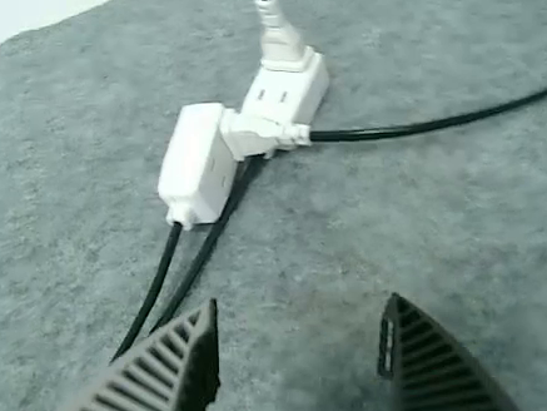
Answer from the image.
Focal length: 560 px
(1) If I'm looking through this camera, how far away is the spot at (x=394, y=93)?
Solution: Approximately 0.277m.
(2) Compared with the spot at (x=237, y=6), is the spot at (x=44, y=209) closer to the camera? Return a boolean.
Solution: True
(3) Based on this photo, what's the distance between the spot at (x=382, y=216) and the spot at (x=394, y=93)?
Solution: Approximately 0.075m.
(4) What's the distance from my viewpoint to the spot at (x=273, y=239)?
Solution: Approximately 0.241m.
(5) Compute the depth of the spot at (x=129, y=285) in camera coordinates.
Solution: Approximately 0.248m.
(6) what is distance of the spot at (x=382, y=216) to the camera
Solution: Approximately 0.233m.
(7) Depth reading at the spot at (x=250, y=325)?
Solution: Approximately 0.218m.
